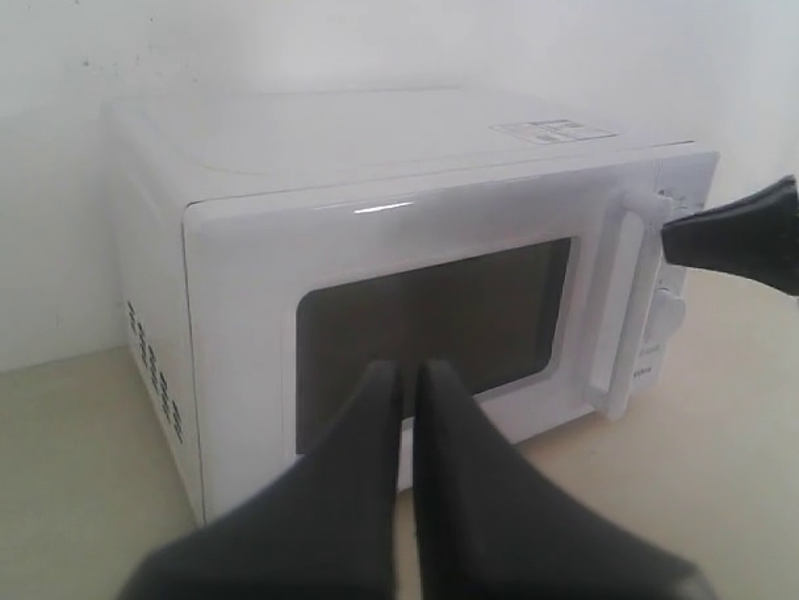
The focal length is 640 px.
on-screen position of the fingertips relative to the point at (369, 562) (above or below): Above.
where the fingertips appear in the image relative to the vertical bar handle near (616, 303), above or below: Below.
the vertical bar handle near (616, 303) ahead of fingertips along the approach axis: 14.4 inches.
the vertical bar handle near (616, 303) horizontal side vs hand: Right.
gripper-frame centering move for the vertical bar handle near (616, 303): Right: 6.1 inches, down: 5.5 inches.
